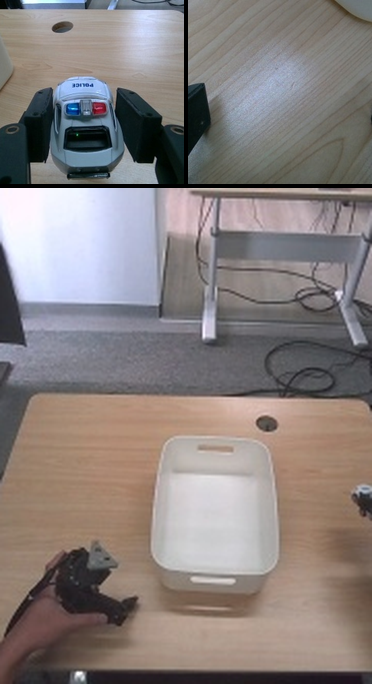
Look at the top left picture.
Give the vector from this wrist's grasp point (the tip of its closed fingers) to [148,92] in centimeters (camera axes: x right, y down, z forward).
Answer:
(8.4, -0.6, 13.4)

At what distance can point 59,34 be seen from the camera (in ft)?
1.161

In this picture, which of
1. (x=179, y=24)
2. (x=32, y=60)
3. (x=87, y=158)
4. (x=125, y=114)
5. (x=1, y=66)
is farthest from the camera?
(x=179, y=24)

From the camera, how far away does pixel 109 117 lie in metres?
0.081

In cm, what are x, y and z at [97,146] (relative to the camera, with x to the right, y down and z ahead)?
(0.2, 2.3, 7.1)

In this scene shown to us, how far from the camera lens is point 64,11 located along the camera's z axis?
42.0cm

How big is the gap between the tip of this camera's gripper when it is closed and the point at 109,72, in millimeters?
170

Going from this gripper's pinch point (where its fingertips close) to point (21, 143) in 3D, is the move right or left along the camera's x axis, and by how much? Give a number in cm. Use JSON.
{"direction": "left", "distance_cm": 1.9}

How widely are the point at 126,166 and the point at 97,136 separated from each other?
12.9cm

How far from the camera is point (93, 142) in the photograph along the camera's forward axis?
0.073 metres

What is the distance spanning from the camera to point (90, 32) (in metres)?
0.350

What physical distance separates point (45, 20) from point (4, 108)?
10.15 inches

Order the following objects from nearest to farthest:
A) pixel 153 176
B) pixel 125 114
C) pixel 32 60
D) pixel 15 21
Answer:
pixel 125 114
pixel 153 176
pixel 32 60
pixel 15 21

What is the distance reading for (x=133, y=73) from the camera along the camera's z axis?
271 mm

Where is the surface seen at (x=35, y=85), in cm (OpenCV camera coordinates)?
(-9.2, -1.1, 26.4)

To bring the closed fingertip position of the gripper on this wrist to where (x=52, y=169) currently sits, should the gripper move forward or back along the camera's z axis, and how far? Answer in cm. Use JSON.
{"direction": "forward", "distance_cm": 7.1}

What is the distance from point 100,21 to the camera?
0.377m

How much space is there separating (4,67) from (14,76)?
29 millimetres

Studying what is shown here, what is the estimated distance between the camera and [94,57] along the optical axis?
30.1 centimetres

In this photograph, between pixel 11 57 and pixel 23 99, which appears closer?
pixel 23 99

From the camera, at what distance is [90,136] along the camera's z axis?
0.075 metres

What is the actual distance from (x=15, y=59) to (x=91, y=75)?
157mm

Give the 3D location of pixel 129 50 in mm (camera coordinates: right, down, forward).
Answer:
(65, -73, 306)

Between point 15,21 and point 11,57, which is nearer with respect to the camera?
point 11,57

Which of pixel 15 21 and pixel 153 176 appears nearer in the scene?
pixel 153 176

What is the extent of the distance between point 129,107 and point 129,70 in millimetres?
202

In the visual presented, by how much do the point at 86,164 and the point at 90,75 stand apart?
213 millimetres
